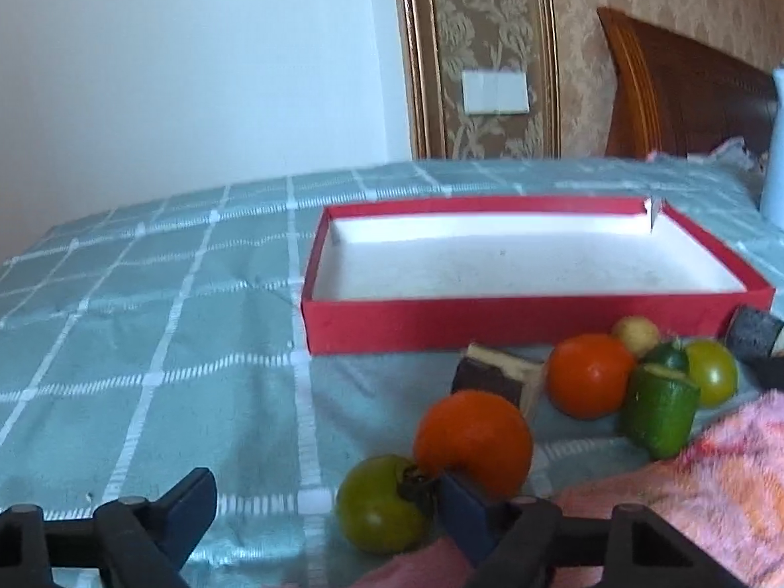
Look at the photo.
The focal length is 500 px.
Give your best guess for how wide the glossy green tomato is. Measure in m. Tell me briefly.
About 0.023 metres.
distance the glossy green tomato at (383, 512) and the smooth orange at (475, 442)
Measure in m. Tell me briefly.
Somewhere around 0.037 metres.
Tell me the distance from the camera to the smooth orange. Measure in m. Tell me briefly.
Roughly 0.153 metres.
